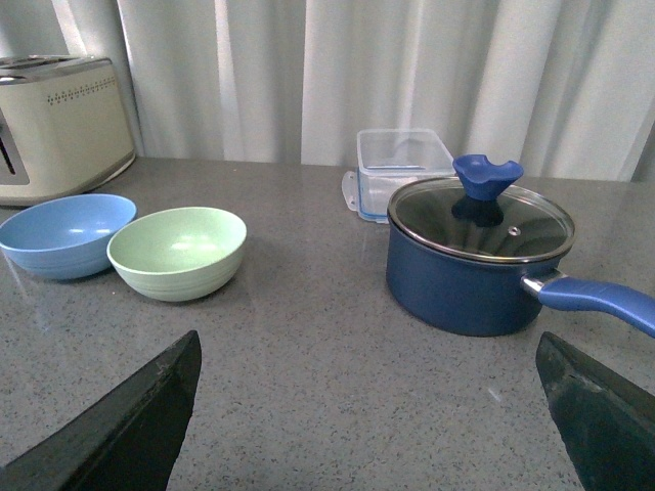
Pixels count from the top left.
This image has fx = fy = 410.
which nearer point x=336, y=226 vs point x=311, y=445 ... point x=311, y=445
camera-to-point x=509, y=361 distance ... 34.5 cm
distance from camera to point x=239, y=257 ... 40.8 cm
sensor-to-point x=16, y=325 distance ... 38.0 cm
distance camera to point x=456, y=263 ... 33.2 cm
